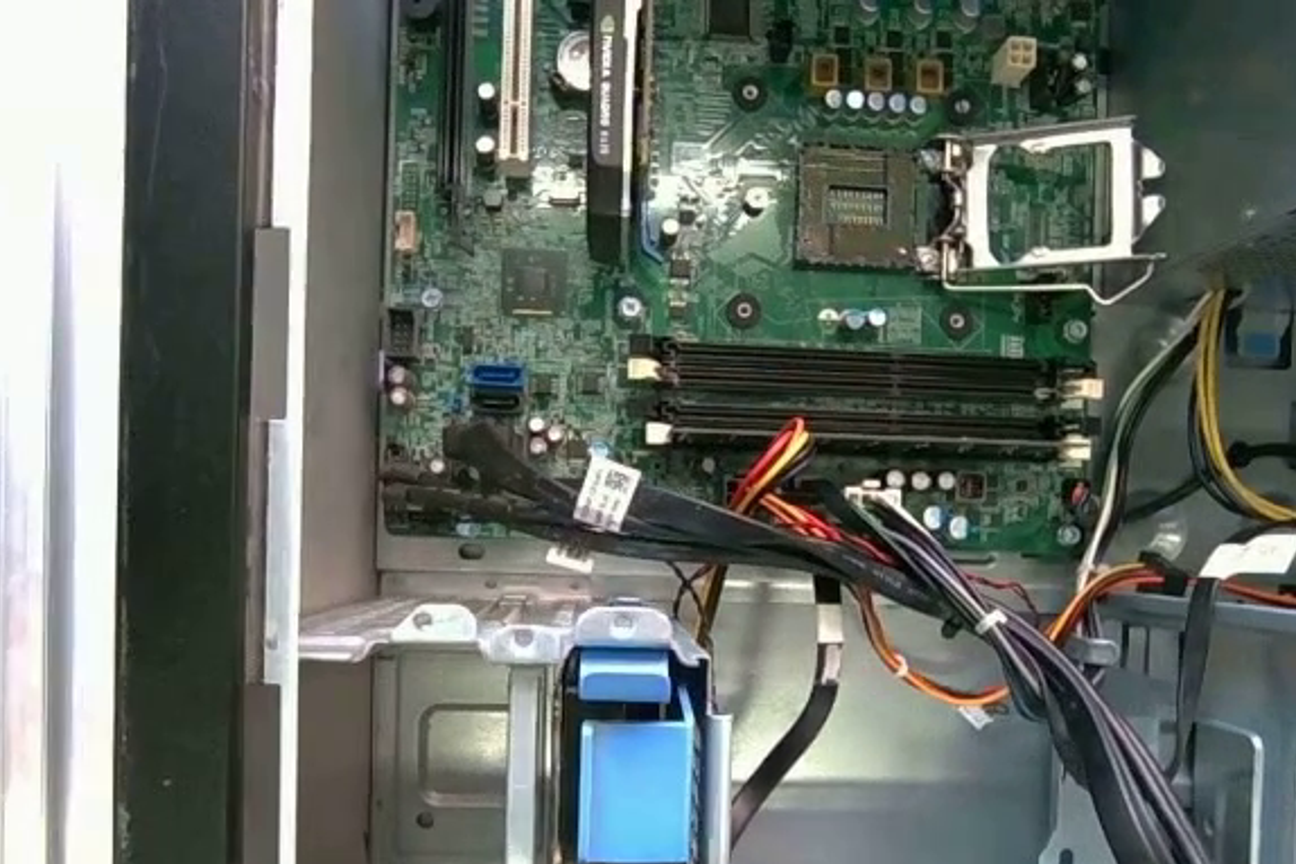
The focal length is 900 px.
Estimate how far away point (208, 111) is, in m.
0.14
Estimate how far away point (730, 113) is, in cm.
30.4
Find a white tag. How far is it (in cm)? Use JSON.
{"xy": [610, 483], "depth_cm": 22.8}
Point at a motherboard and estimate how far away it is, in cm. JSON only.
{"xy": [676, 213], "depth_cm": 30.3}
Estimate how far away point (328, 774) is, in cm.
25.4
